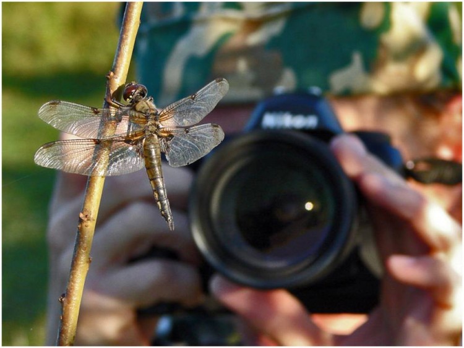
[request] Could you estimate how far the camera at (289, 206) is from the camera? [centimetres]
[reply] 50.0
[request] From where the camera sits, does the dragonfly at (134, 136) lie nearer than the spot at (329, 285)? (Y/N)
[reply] Y
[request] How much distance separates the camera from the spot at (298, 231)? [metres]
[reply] 0.498
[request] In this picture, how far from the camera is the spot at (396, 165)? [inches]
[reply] 21.7
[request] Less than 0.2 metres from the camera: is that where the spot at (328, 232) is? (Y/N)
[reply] N
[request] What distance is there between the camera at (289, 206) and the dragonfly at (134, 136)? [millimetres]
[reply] 216
